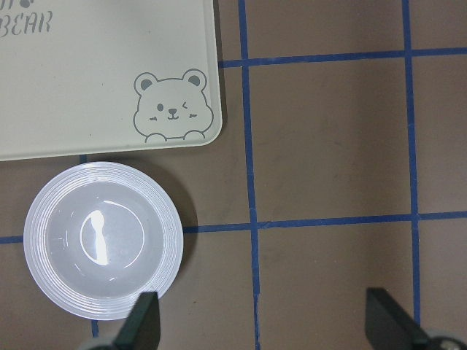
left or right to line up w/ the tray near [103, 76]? Left
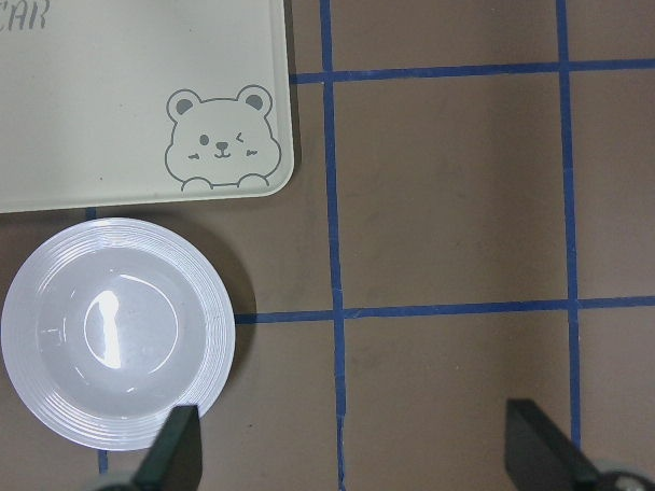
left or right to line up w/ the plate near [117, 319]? Left
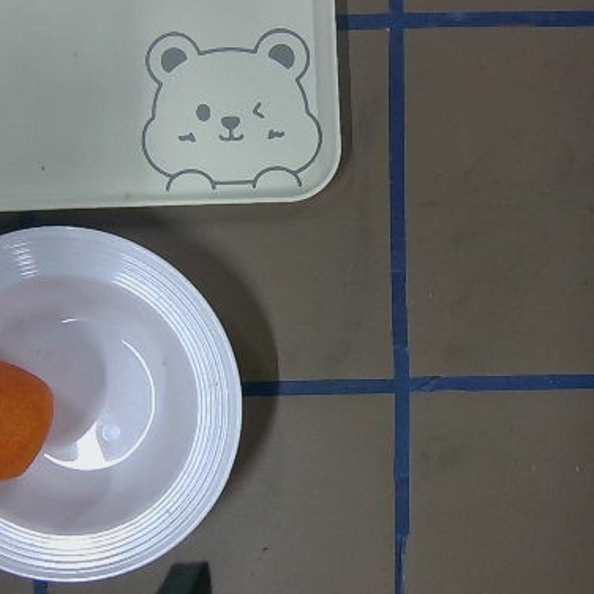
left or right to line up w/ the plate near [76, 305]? Left
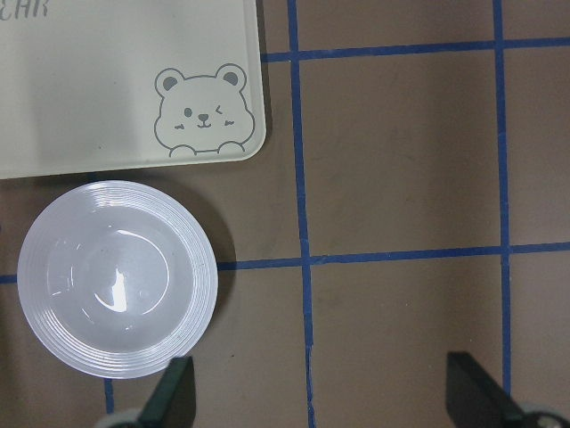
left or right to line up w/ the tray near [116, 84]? Left
